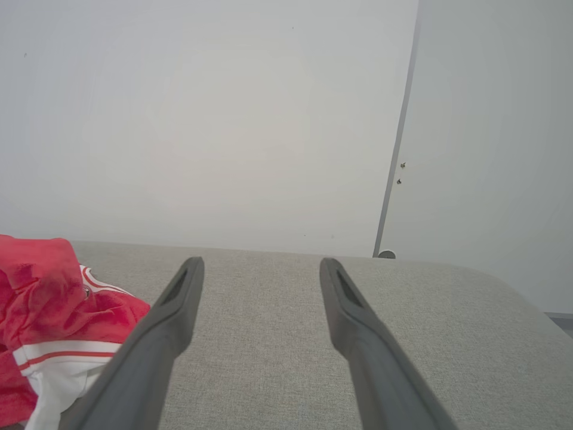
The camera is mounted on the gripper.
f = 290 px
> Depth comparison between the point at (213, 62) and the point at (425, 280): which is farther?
the point at (213, 62)
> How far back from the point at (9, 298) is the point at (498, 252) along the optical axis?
57.8 cm
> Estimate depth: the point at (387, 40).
55.6 cm
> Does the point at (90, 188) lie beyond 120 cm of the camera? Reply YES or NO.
NO
